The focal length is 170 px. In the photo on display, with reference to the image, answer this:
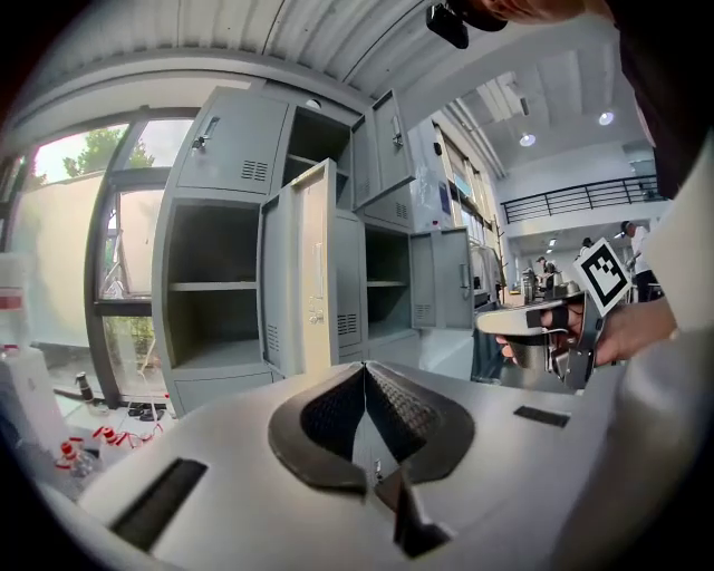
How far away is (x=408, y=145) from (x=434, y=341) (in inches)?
30.57

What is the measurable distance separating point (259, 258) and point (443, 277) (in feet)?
2.174

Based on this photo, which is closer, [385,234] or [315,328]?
[315,328]

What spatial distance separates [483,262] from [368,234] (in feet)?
7.377

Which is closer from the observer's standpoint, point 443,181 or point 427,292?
point 427,292

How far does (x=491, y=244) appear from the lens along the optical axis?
370.5 centimetres

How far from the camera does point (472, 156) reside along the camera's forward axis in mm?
3675

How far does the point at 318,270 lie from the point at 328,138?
711mm

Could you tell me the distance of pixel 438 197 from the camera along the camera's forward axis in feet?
3.498

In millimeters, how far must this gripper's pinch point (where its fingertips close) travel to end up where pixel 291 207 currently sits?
341

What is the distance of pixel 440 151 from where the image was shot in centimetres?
198.1

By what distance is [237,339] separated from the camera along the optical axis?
0.542 meters

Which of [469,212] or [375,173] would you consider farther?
[469,212]

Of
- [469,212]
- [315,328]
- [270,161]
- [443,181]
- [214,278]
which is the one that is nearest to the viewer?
[315,328]

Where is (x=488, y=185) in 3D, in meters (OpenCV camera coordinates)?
(3.932, -3.019, 4.005)

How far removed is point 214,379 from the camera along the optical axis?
311 millimetres

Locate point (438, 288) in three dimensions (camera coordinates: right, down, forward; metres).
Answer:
(0.331, 0.019, 0.667)

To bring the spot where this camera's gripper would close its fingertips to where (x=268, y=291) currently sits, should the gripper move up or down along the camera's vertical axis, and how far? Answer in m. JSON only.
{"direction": "up", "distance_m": 0.034}

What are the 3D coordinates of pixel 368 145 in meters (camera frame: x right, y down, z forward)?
(0.032, -0.495, 0.503)

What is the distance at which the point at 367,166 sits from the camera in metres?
0.511

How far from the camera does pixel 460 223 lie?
269.5 centimetres

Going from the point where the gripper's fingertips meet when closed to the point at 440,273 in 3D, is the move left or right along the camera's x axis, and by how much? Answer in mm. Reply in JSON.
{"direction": "right", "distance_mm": 327}

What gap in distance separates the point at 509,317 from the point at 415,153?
2204 millimetres

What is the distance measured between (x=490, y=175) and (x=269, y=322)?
7.040 meters

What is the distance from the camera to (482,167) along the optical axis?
4.050m

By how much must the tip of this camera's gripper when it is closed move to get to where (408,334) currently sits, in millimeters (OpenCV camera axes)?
(206, 166, 595)

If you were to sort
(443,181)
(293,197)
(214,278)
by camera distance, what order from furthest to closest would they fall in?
(443,181) > (214,278) > (293,197)
